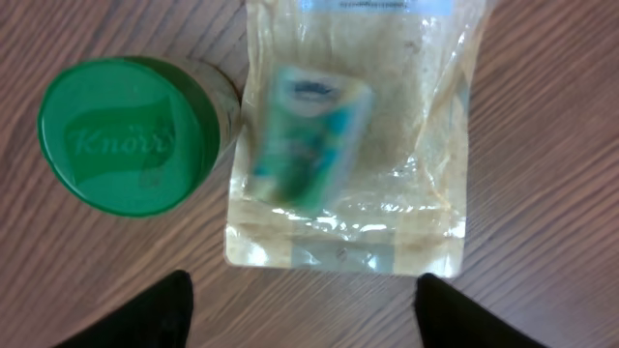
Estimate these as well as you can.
Suppose the packet seen at (x=400, y=44) is moved to where the green lid seen at (x=130, y=125) now sits. Which way does it go in the image, right or left?
left

If you were moving the green lid seen at (x=130, y=125) instead, would you move it left or right, as the camera sees it, to put it dead centre?
right

